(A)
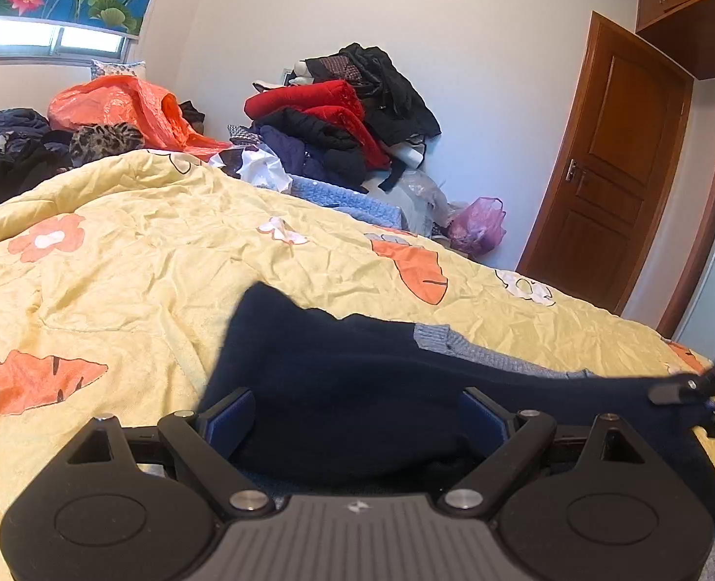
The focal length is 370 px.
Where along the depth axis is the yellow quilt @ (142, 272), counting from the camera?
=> ~0.25 m
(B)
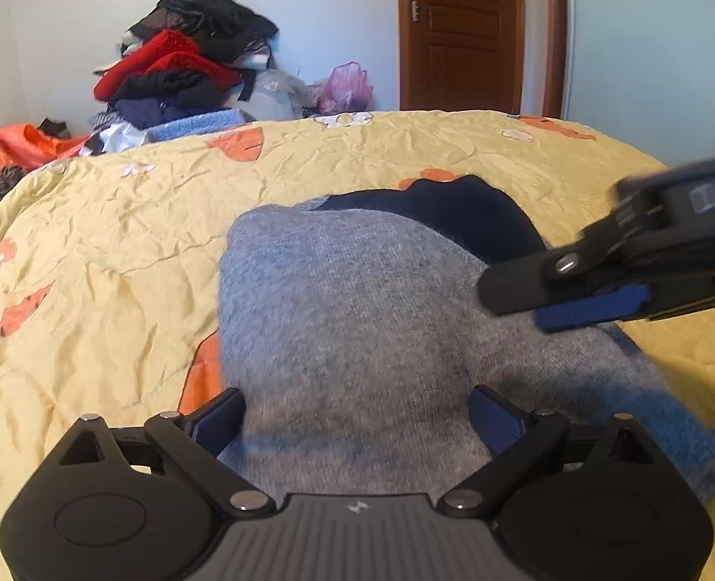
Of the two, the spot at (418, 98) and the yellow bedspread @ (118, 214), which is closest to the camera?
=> the yellow bedspread @ (118, 214)
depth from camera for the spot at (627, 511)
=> ~0.04 m
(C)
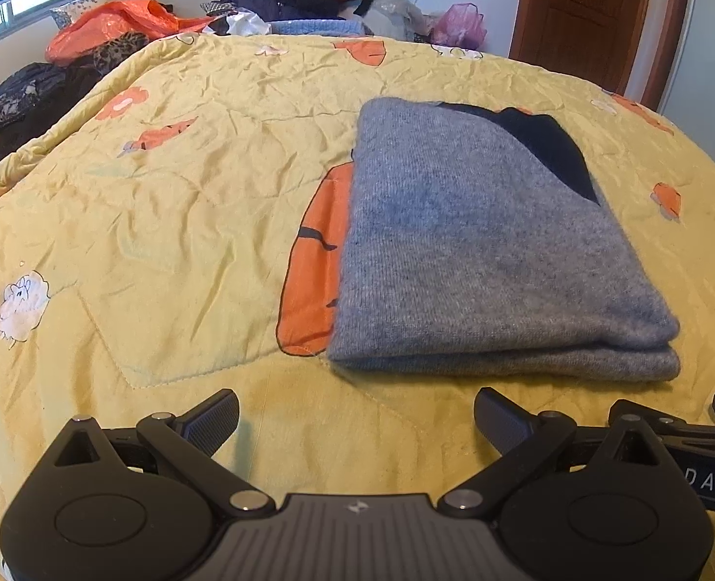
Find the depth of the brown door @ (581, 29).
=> ~1.56 m
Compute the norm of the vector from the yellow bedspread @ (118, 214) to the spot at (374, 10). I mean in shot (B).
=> ~2.22 m
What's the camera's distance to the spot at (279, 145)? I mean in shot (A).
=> ~1.39 m
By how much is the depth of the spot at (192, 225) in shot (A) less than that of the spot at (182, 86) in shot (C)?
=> 0.07 m
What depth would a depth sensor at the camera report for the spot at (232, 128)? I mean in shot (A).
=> ~1.48 m
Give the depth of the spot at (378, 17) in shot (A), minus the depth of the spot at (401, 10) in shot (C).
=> 0.35 m
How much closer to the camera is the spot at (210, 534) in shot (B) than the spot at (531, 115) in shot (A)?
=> 1.82 m
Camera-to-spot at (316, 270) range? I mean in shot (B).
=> ~0.17 m
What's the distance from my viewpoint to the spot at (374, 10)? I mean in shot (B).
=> ~1.77 m
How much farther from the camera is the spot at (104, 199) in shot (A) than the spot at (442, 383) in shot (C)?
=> 0.17 m
